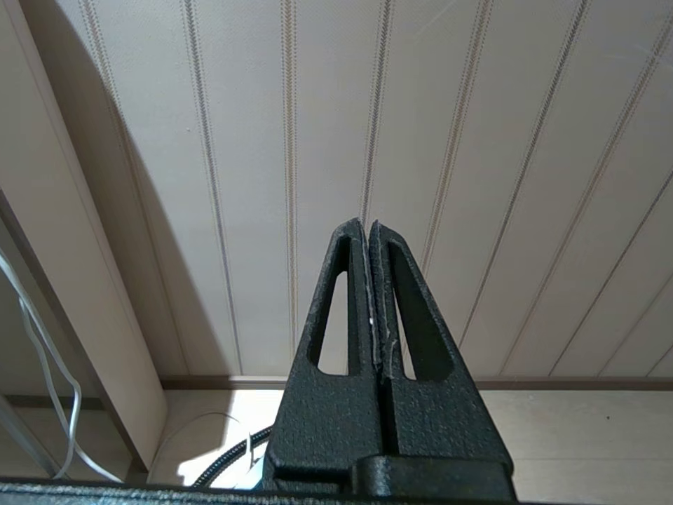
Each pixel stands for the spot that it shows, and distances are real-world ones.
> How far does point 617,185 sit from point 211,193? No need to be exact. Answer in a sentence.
Going straight from point 211,193 to point 617,185 covers 62 cm.
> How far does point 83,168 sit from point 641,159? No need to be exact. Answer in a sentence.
Going straight from point 641,159 to point 83,168 covers 84 cm.
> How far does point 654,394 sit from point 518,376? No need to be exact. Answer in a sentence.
Going straight from point 518,376 to point 654,394 covers 29 cm.
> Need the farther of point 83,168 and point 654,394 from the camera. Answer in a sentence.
Checking point 83,168 against point 654,394, the farther from the camera turns out to be point 654,394.
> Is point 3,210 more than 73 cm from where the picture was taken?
no
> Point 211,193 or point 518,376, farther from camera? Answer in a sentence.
In this photo, of point 211,193 and point 518,376, the more distant one is point 518,376.
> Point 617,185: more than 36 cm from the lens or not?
yes
